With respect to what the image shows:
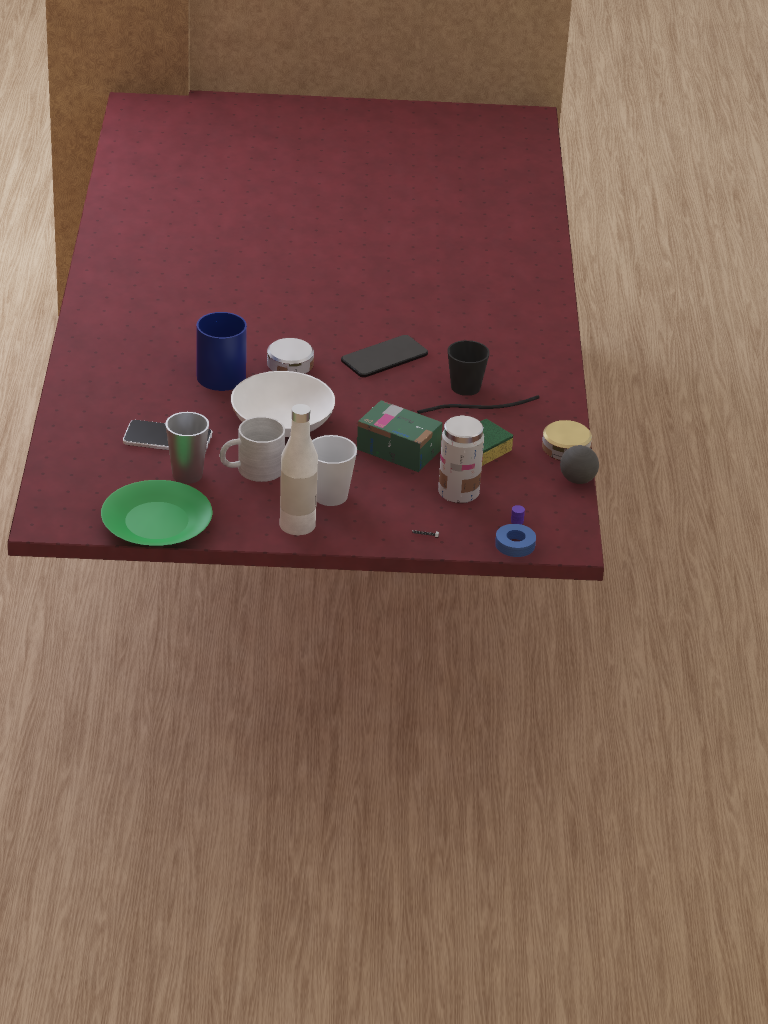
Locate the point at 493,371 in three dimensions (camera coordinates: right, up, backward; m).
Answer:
(0.201, 0.257, -4.416)

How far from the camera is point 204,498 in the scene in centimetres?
402.3

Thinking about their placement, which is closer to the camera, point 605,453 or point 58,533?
point 58,533

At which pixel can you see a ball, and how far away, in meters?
[579, 464], 4.096 meters

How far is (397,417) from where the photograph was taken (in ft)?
13.69

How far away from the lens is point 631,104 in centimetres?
666.3

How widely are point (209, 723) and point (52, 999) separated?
0.73m

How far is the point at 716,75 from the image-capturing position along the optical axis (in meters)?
6.83

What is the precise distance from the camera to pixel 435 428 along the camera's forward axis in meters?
4.15

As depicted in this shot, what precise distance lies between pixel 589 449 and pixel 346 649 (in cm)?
81.8

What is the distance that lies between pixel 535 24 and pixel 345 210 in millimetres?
666

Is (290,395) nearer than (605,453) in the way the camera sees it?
Yes

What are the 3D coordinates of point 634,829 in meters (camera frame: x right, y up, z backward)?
(0.450, -0.571, -4.333)

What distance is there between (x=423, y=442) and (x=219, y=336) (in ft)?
1.56

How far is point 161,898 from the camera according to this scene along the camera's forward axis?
13.589 ft

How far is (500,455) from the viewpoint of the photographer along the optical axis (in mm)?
4193

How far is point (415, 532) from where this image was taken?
13.118 feet

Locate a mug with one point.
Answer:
[258, 449]

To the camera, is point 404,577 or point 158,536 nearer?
point 158,536
